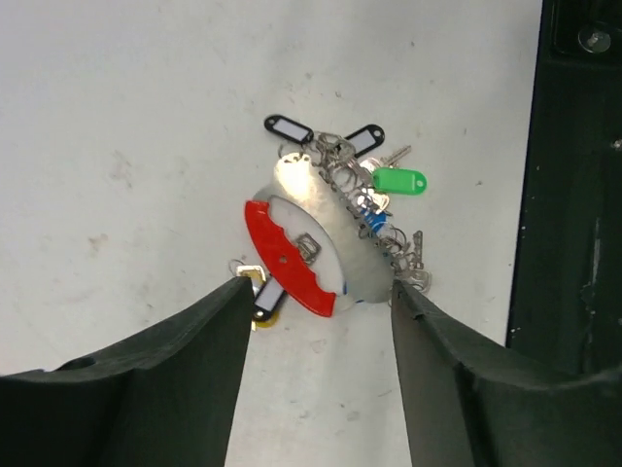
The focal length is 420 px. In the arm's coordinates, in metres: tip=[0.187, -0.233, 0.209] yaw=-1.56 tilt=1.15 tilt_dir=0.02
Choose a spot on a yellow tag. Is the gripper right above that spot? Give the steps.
Yellow tag: at (269, 320)
Where the gripper would land: (335, 322)
Gap right in the picture ≈ -0.053 m
Gap up in the picture ≈ 0.002 m
Picture right, in the arm's axes = (cos(yaw), sin(yaw)) = (cos(-1.56), sin(-1.56)) = (0.011, -1.000)
Picture up, in the arm's axes = (-sin(yaw), cos(yaw)) = (1.000, 0.011)
Move = gap right × picture right + gap up × picture up = -0.053 × (0.011, -1.000) + 0.002 × (1.000, 0.011) = (0.001, 0.053) m
Target = tip + move = (0.187, -0.233) + (0.001, 0.053) = (0.188, -0.180) m
Distance to move = √(0.001² + 0.053²) = 0.053 m
Lined up (within 0.02 m)? 0.053 ≥ 0.02, so no
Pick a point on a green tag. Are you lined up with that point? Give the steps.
Green tag: at (399, 181)
Where the gripper would land: (335, 322)
Gap right in the picture ≈ 0.054 m
Gap up in the picture ≈ 0.119 m
Picture right, in the arm's axes = (cos(yaw), sin(yaw)) = (cos(-1.56), sin(-1.56)) = (0.011, -1.000)
Picture up, in the arm's axes = (-sin(yaw), cos(yaw)) = (1.000, 0.011)
Move = gap right × picture right + gap up × picture up = 0.054 × (0.011, -1.000) + 0.119 × (1.000, 0.011) = (0.120, -0.053) m
Target = tip + move = (0.187, -0.233) + (0.120, -0.053) = (0.307, -0.286) m
Distance to move = √(0.120² + (-0.053)²) = 0.131 m
Lined up (within 0.02 m)? 0.131 ≥ 0.02, so no
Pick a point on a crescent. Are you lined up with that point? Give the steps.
Crescent: at (286, 258)
Where the gripper would land: (335, 322)
Gap right in the picture ≈ -0.039 m
Gap up in the picture ≈ 0.050 m
Picture right, in the arm's axes = (cos(yaw), sin(yaw)) = (cos(-1.56), sin(-1.56)) = (0.011, -1.000)
Picture up, in the arm's axes = (-sin(yaw), cos(yaw)) = (1.000, 0.011)
Move = gap right × picture right + gap up × picture up = -0.039 × (0.011, -1.000) + 0.050 × (1.000, 0.011) = (0.050, 0.040) m
Target = tip + move = (0.187, -0.233) + (0.050, 0.040) = (0.237, -0.193) m
Distance to move = √(0.050² + 0.040²) = 0.064 m
Lined up (within 0.02 m)? 0.064 ≥ 0.02, so no
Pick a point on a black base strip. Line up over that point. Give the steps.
Black base strip: at (596, 243)
Where the gripper would land: (335, 322)
Gap right in the picture ≈ 0.219 m
Gap up in the picture ≈ 0.066 m
Picture right, in the arm's axes = (cos(yaw), sin(yaw)) = (cos(-1.56), sin(-1.56)) = (0.011, -1.000)
Picture up, in the arm's axes = (-sin(yaw), cos(yaw)) = (1.000, 0.011)
Move = gap right × picture right + gap up × picture up = 0.219 × (0.011, -1.000) + 0.066 × (1.000, 0.011) = (0.068, -0.218) m
Target = tip + move = (0.187, -0.233) + (0.068, -0.218) = (0.255, -0.451) m
Distance to move = √(0.068² + (-0.218)²) = 0.228 m
Lined up to begin with (within 0.02 m)? 0.228 ≥ 0.02, so no
